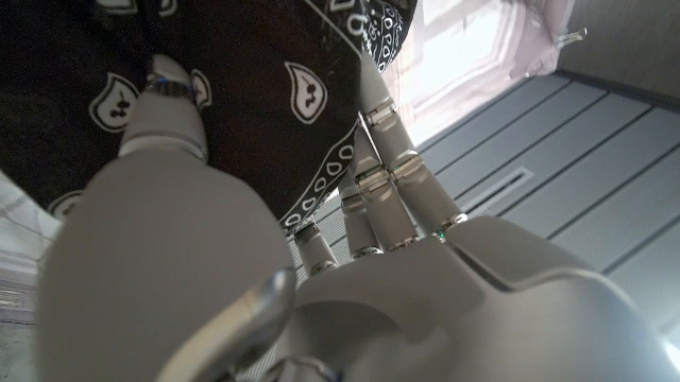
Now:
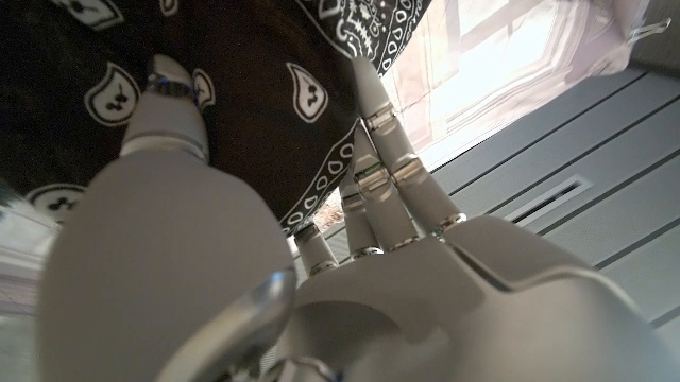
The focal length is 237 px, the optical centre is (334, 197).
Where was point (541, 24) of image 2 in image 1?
[489, 22]
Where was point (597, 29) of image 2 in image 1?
[532, 31]
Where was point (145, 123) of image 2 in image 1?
on the gripper
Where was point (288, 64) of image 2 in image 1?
moved
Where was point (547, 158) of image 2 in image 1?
[498, 153]
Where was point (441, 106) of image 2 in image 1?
[409, 92]
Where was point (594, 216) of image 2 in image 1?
[536, 202]
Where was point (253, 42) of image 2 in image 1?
moved
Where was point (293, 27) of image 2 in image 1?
moved
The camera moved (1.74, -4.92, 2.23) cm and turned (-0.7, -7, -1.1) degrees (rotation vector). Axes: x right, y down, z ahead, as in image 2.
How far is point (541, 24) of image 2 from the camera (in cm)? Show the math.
Same point in image 1: (489, 22)
Lens distortion: small, but non-square pixels can throw off triangulation
Depth by eye ≈ 40.8 cm
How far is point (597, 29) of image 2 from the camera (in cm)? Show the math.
Same point in image 1: (532, 31)
Lens distortion: small, but non-square pixels can throw off triangulation
Depth by eye ≈ 46.2 cm
